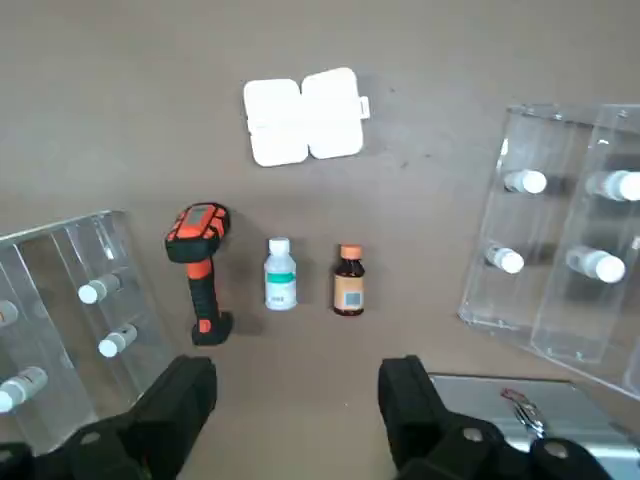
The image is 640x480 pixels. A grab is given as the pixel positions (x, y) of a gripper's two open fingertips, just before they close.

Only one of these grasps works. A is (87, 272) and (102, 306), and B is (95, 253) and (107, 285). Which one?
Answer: A

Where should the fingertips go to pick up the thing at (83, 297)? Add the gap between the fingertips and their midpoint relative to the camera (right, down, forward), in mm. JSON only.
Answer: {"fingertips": [[92, 273], [109, 302]], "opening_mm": 50, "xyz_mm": [-330, 66, 571]}

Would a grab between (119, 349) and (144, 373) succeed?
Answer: No

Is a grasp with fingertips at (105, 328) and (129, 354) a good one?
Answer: Yes

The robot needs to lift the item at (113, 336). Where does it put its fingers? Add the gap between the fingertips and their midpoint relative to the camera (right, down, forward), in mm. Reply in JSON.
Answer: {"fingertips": [[108, 326], [131, 351]], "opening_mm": 50, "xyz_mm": [-310, 145, 587]}

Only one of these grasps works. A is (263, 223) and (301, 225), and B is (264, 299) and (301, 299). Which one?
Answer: B

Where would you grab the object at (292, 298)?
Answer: [[259, 271], [304, 269]]

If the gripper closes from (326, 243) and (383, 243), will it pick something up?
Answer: No

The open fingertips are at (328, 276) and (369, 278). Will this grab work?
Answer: Yes

